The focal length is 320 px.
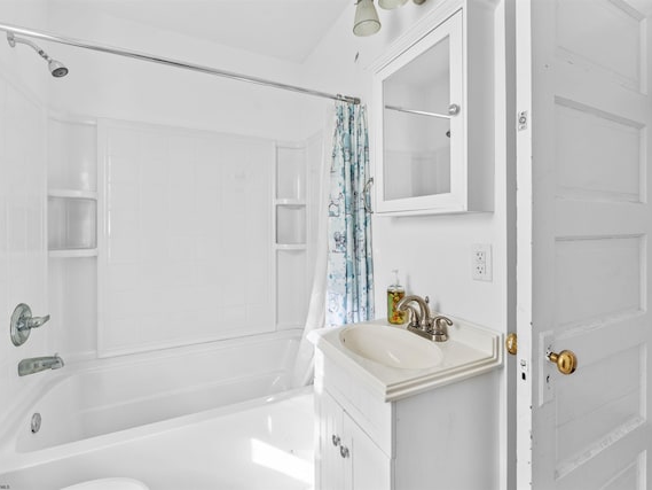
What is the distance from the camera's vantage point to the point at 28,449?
1.36 m

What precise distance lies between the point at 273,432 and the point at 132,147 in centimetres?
188

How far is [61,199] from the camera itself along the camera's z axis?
1948 mm

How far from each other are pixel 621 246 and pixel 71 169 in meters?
2.66

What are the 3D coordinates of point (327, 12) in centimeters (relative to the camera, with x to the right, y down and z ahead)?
(1, -145, 202)

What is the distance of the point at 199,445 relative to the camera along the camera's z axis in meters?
1.31

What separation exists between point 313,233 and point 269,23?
1435mm

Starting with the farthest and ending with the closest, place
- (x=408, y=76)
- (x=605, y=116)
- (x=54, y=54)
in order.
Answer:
(x=54, y=54) > (x=408, y=76) > (x=605, y=116)

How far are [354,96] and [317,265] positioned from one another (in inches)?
36.8

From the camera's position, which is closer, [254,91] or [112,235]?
[112,235]

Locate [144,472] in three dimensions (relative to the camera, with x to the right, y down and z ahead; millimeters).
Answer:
(-687, 862, 1235)

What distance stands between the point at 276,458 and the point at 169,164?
73.3 inches

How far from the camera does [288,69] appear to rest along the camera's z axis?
8.54 ft

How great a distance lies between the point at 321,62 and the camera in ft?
7.49

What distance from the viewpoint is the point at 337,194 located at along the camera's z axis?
164 cm

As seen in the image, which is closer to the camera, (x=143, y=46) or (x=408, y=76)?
(x=408, y=76)

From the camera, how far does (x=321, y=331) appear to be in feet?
4.43

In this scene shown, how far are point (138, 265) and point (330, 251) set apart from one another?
52.0 inches

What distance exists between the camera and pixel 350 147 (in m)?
1.64

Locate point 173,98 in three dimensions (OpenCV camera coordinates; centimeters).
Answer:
(-104, -101, 223)

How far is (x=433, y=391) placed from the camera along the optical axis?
0.89 meters

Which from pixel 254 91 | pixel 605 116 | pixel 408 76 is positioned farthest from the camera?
pixel 254 91

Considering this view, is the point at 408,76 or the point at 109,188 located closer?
the point at 408,76
